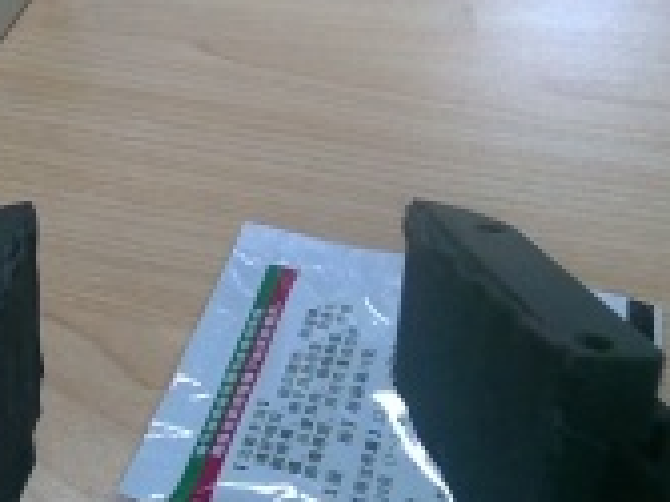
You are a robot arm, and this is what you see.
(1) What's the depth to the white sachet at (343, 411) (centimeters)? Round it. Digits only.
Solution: 16
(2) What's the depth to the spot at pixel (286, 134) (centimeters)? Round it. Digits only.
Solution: 22
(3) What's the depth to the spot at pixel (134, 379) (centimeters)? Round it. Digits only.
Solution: 17
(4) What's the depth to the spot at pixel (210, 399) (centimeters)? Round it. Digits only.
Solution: 16
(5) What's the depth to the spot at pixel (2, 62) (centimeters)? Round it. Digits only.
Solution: 24
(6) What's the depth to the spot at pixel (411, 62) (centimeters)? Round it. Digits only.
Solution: 24
